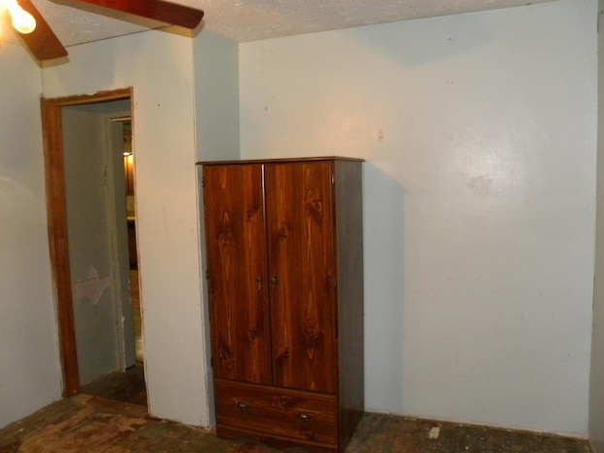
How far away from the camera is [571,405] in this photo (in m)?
2.41

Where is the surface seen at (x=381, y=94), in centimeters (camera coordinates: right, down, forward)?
(45, -75, 258)

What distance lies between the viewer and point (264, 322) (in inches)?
94.6

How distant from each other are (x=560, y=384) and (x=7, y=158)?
3.42 meters

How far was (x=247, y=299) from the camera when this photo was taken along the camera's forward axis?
242 cm

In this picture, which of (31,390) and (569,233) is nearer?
(569,233)

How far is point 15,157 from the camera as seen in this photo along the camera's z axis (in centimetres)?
277

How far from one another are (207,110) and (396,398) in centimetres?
204

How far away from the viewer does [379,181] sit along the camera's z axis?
2620mm

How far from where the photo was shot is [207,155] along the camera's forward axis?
2596mm

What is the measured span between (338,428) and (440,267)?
103cm

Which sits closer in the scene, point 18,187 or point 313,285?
point 313,285

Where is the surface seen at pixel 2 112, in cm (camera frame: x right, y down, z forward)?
(-179, -68, 269)

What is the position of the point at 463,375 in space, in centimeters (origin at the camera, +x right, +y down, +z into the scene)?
(92, 85, 257)

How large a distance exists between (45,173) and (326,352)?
2.17 metres

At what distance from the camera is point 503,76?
2.37 meters

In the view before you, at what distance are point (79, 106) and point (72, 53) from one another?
1.48ft

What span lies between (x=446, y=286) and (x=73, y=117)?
2.71 metres

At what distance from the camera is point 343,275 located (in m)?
2.33

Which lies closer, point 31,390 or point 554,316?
point 554,316

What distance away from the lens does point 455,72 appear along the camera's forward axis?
8.01ft
